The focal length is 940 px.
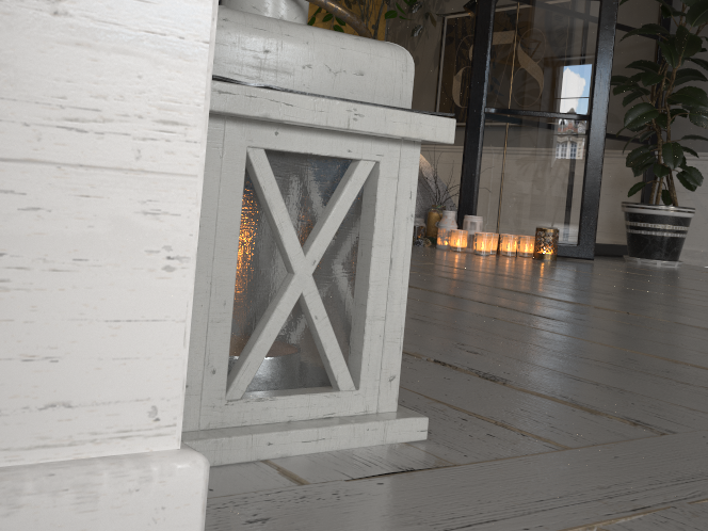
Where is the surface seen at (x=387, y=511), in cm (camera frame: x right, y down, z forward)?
(3, 19, 73)

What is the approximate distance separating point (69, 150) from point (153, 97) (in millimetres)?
57

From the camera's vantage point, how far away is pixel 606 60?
4196 mm

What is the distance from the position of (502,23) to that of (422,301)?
249 centimetres

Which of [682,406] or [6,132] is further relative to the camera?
[682,406]

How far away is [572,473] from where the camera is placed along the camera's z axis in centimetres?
87

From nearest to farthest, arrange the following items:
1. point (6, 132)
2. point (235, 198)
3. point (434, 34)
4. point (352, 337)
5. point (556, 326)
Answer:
point (6, 132) < point (235, 198) < point (352, 337) < point (556, 326) < point (434, 34)

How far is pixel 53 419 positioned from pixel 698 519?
20.2 inches

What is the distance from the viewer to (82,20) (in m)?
0.52

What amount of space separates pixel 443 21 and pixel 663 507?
6.16 m

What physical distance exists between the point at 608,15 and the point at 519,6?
0.40m

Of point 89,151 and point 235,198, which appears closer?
point 89,151

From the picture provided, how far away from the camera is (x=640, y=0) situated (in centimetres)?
492

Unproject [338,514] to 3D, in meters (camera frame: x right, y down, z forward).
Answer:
(-0.01, 0.18, 0.71)

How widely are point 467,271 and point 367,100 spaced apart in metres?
2.30

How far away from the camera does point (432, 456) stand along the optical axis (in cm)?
89

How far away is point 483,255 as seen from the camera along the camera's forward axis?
407cm

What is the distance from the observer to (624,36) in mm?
4569

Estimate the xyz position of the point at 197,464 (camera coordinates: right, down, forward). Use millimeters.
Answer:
(-94, 119, 582)

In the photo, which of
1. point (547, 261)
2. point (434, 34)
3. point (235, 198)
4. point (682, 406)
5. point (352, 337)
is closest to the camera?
point (235, 198)

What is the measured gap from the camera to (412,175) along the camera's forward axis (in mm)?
926

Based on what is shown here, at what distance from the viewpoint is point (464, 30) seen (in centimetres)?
645
